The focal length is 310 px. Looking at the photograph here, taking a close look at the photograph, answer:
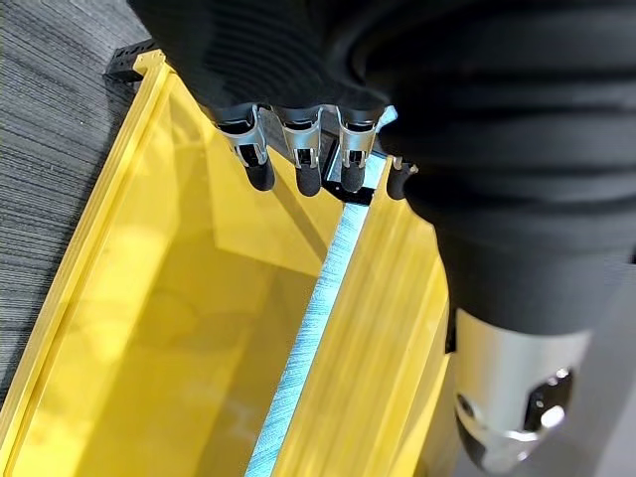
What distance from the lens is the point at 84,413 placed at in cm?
31.9

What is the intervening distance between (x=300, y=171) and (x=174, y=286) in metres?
0.272

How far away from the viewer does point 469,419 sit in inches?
2.71

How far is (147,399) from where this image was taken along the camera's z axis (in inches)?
14.30

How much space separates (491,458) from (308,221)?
448 millimetres

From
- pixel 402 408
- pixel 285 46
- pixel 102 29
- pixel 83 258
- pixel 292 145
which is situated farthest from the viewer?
pixel 102 29

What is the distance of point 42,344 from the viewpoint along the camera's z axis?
0.926 feet

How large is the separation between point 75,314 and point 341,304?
11.54 inches

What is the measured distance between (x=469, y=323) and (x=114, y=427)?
0.422 metres

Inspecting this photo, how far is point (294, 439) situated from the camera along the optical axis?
0.442ft

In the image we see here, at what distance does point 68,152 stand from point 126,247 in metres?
0.208

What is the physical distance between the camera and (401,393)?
0.390 feet

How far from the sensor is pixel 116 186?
31.1 centimetres

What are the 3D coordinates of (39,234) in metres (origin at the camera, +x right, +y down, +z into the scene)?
(-0.372, -0.029, 0.405)

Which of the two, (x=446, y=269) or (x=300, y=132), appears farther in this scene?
(x=300, y=132)

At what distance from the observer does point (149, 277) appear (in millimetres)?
340

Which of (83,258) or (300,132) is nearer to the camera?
(300,132)

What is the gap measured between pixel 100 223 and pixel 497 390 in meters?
0.355

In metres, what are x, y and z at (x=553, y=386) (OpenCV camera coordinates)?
(0.043, 0.025, 0.059)

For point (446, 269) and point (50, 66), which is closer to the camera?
point (446, 269)

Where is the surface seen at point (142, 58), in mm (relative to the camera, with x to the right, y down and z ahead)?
(-204, -222, 349)

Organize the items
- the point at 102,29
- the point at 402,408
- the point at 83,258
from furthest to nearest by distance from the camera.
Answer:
the point at 102,29, the point at 83,258, the point at 402,408

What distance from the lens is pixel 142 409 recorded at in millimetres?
362
